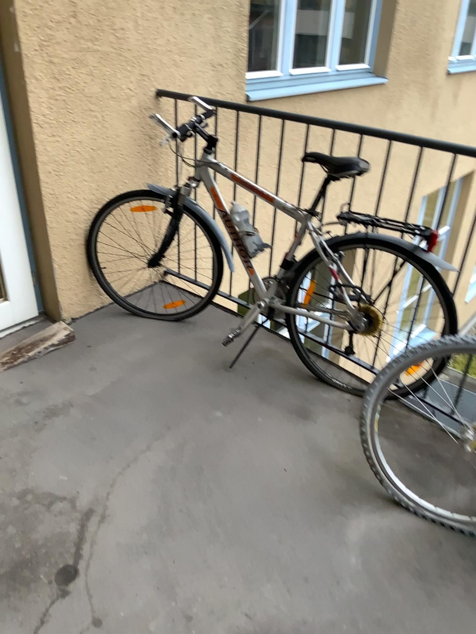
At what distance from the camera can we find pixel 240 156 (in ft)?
10.2

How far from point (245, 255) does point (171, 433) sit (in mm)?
843

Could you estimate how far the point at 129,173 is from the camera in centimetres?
268

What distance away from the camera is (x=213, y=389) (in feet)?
7.23

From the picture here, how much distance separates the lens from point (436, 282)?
6.29 feet

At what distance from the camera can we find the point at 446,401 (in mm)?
1914

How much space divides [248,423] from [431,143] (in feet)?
3.98

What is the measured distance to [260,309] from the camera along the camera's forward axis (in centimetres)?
233

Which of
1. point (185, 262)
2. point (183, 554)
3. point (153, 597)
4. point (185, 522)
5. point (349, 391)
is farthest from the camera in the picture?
point (185, 262)

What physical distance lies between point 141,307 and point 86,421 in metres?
0.87

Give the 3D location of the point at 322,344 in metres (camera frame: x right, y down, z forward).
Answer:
(0.38, 0.15, 2.32)

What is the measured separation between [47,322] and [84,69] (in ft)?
3.93

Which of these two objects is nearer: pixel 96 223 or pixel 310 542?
pixel 310 542

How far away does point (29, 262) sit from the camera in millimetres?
2568

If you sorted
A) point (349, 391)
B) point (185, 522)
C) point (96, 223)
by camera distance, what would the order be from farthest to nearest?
1. point (96, 223)
2. point (349, 391)
3. point (185, 522)

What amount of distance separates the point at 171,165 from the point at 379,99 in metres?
2.39

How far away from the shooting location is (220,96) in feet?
9.73

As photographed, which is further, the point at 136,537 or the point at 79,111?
the point at 79,111

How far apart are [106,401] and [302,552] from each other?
0.98m

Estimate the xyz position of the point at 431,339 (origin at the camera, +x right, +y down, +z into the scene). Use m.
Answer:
(0.68, 0.10, 1.83)

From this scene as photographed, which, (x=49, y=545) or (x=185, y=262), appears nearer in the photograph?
(x=49, y=545)

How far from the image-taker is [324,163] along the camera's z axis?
79.8 inches

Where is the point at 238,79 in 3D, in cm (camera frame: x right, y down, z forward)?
(1, -134, 305)
